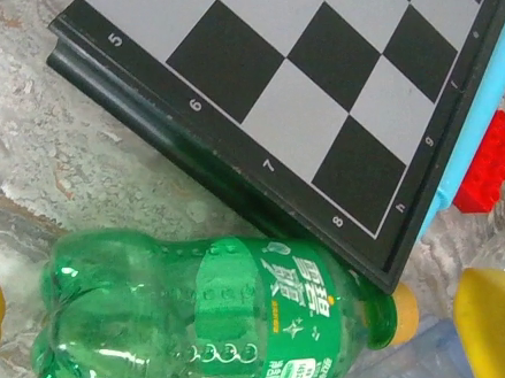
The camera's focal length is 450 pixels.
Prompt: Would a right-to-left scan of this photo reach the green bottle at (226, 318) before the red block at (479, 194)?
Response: no

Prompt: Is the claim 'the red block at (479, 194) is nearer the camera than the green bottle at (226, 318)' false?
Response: yes

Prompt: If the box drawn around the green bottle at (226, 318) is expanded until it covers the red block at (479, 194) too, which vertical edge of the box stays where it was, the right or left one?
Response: left

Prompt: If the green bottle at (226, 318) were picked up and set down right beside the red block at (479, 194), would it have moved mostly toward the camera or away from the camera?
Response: away from the camera

